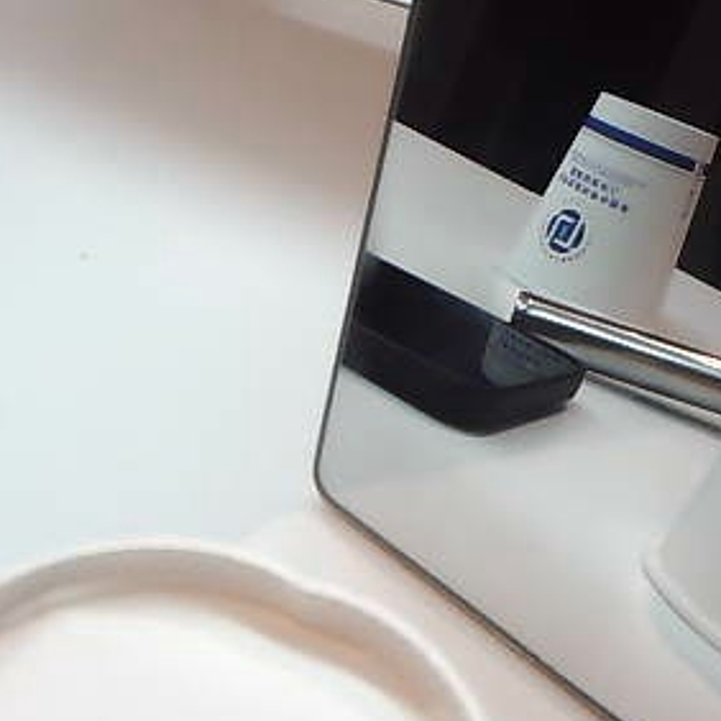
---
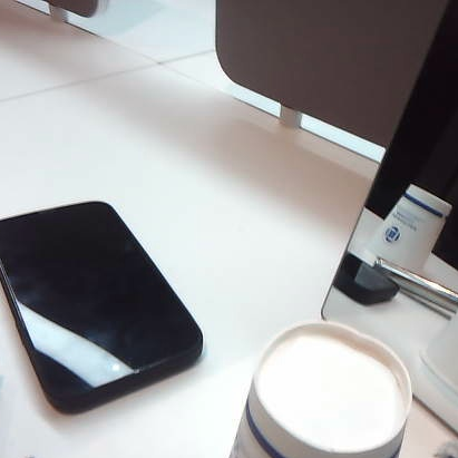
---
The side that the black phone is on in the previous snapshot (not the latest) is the right.
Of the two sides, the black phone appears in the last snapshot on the left.
